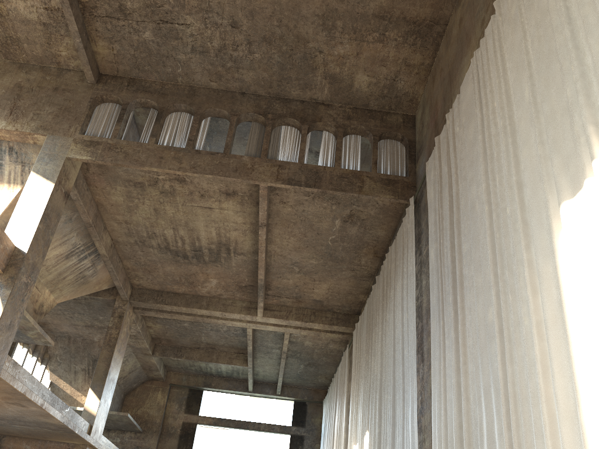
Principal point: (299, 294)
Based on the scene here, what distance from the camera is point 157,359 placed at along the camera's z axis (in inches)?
941

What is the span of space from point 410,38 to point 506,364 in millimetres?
8460

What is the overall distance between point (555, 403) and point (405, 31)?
30.5 ft

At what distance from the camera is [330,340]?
2075 centimetres

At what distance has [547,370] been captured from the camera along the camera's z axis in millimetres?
4886

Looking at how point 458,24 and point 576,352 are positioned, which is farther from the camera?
point 458,24

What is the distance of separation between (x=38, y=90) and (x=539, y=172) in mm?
11779

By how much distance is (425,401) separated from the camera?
917 centimetres

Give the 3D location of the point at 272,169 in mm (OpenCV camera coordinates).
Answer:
(-614, -2879, 11859)

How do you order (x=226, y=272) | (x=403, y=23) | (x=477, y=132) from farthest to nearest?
(x=226, y=272) > (x=403, y=23) > (x=477, y=132)

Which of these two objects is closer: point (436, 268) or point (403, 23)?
point (436, 268)

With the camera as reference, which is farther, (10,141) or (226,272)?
(226,272)

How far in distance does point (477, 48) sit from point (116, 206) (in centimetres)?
978

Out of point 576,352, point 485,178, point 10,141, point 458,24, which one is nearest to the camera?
point 576,352

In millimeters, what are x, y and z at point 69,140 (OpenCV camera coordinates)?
(-5261, -3530, 11779)

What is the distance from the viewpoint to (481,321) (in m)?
6.58

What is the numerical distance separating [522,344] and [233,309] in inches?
534

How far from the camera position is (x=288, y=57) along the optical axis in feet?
39.2

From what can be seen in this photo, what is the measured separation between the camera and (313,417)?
85.9 feet

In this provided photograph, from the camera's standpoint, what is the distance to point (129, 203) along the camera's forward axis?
545 inches

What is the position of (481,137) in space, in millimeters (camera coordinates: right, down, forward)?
(2597, -2236, 7349)

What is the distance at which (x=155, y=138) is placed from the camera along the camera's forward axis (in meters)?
12.0

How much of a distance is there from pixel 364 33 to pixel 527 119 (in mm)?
6500
